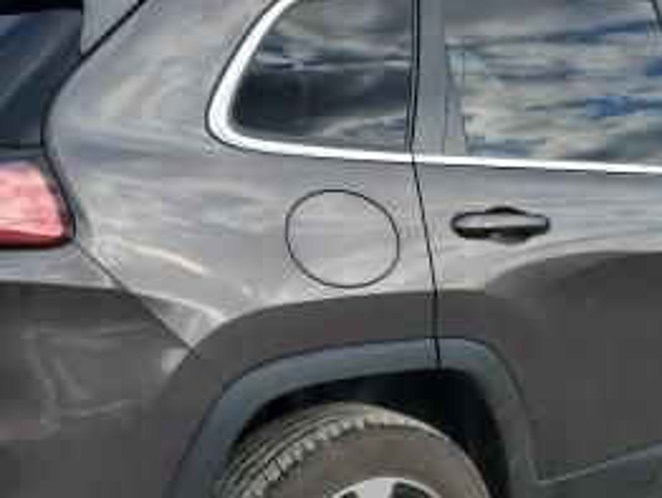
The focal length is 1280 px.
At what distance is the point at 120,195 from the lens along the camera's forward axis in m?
2.40

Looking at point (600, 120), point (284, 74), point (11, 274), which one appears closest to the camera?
point (11, 274)

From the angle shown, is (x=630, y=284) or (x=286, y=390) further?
(x=630, y=284)

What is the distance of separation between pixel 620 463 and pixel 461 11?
1.18 meters

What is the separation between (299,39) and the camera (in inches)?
108

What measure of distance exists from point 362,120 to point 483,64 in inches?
15.9

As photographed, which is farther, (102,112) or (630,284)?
(630,284)

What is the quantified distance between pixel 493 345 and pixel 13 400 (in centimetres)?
108

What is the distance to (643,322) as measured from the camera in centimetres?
314

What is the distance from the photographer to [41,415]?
232 centimetres

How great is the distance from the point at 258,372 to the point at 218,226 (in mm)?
297

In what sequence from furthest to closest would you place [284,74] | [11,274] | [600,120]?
[600,120] > [284,74] > [11,274]

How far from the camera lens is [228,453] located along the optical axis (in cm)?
255

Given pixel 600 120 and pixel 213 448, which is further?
pixel 600 120

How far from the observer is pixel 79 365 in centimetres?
233

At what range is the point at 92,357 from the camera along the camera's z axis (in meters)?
2.34

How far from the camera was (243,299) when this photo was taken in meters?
2.47

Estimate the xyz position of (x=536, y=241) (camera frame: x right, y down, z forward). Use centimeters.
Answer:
(47, -2, 292)

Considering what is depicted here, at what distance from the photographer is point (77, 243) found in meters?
2.34

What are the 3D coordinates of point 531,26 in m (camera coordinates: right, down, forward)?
(0.49, -0.54, 3.15)

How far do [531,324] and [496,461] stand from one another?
1.12 feet

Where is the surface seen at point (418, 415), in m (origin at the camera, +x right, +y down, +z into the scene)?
(0.21, 0.40, 3.02)

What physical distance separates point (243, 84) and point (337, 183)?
276mm
